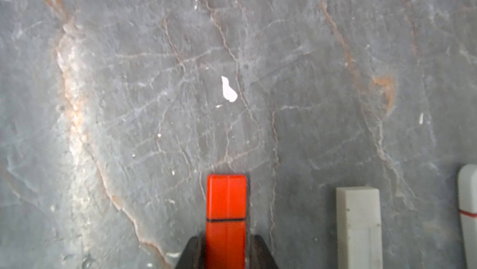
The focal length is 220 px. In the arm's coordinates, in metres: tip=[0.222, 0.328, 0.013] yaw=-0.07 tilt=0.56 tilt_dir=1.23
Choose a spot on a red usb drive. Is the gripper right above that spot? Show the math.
Red usb drive: pixel (226, 232)
Where the gripper would land: (227, 246)
Error right in the picture: about -0.002 m
Error up in the picture: about 0.008 m
Picture right, in the arm's axes = (cos(yaw), sin(yaw)) = (cos(-0.07), sin(-0.07)) = (0.998, -0.070)
Picture up, in the arm's axes = (-sin(yaw), cos(yaw)) = (0.070, 0.998)
Move = error right * picture right + error up * picture up = -0.002 * (0.998, -0.070) + 0.008 * (0.070, 0.998) = (-0.001, 0.008) m
Target = tip + move = (0.222, 0.328) + (-0.001, 0.008) = (0.221, 0.336) m
Distance to move = sqrt((-0.001)^2 + 0.008^2) = 0.008 m
Lined up (within 0.02 m)? 0.008 < 0.02, so yes
